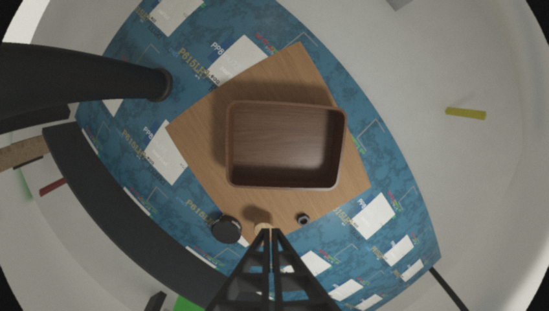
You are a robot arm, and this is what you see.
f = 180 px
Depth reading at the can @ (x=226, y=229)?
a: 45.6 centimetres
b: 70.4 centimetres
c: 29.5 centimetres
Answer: a
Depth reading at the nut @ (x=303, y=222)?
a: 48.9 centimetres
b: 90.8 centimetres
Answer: a
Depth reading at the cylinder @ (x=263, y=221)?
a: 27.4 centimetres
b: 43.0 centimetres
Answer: b
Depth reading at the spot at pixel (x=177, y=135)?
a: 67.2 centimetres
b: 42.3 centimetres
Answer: b
